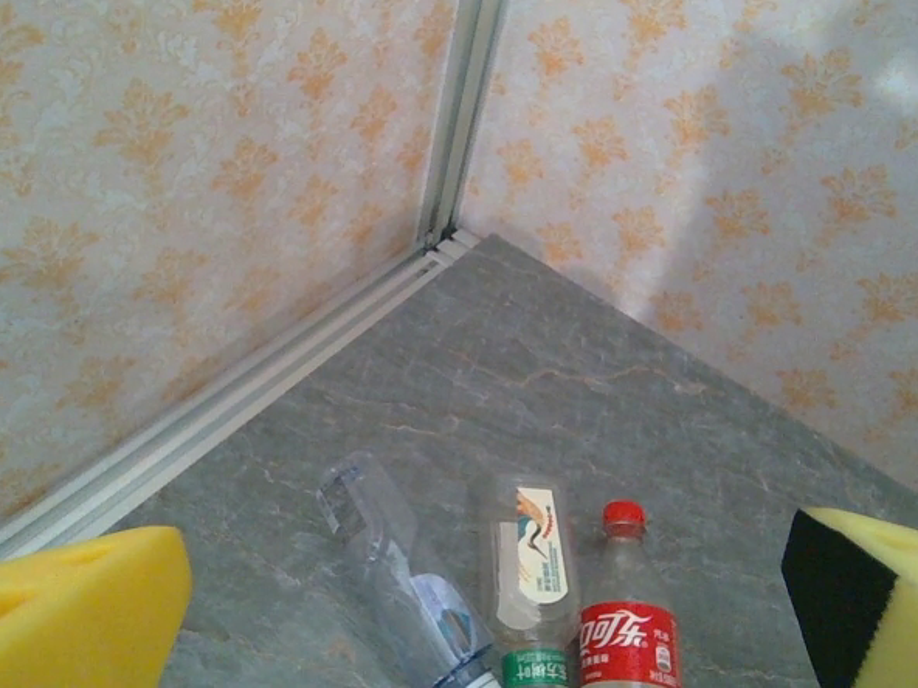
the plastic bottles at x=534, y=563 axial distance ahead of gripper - 21.4 cm
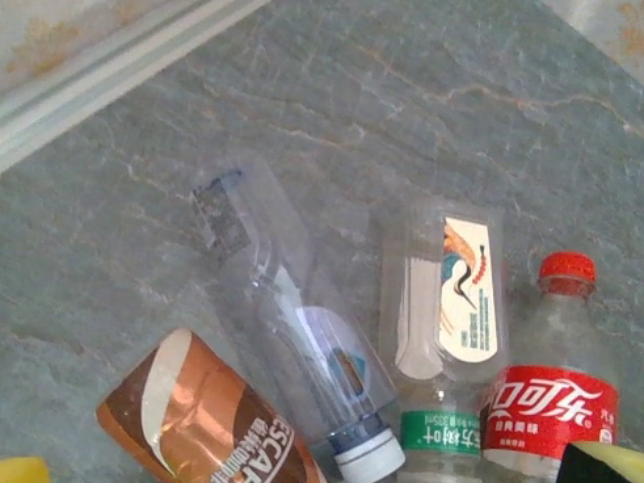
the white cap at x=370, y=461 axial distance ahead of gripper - 11.3 cm
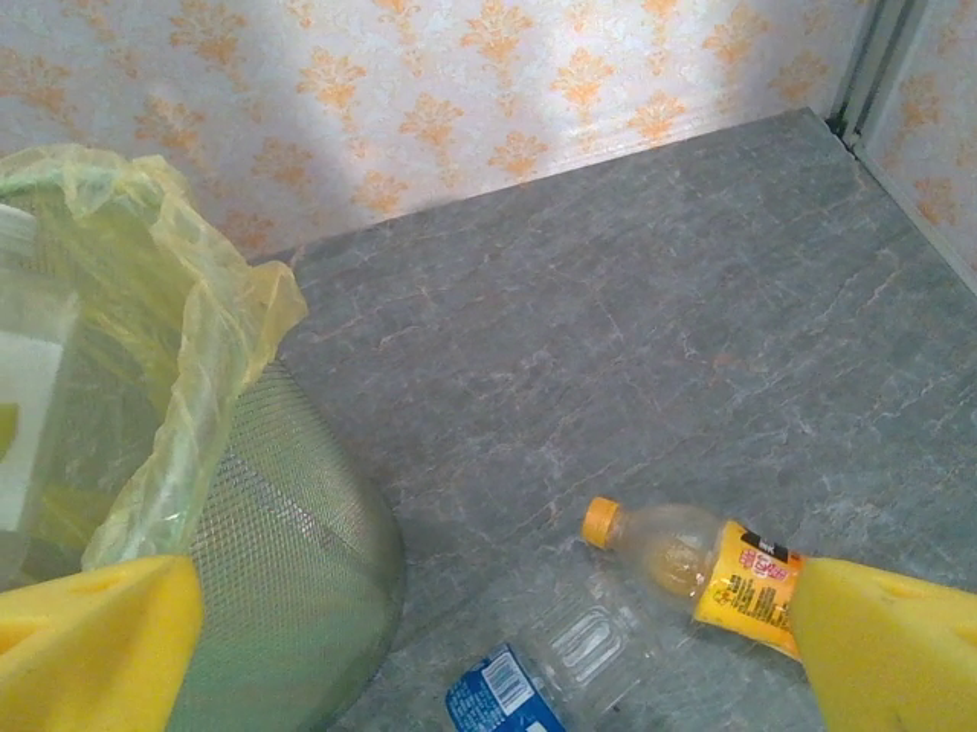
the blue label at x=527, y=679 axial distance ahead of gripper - 14.6 cm
